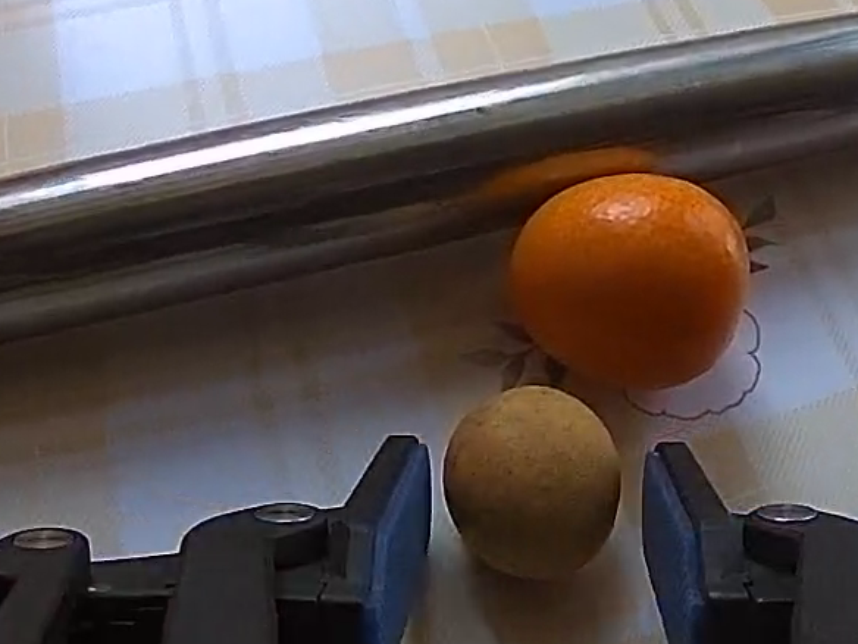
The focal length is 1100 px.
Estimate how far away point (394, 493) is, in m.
0.126
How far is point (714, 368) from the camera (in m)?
0.195
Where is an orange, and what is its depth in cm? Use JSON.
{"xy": [628, 268], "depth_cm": 17.0}
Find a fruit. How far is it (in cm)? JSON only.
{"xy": [531, 460], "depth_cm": 14.9}
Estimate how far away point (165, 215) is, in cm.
17.1
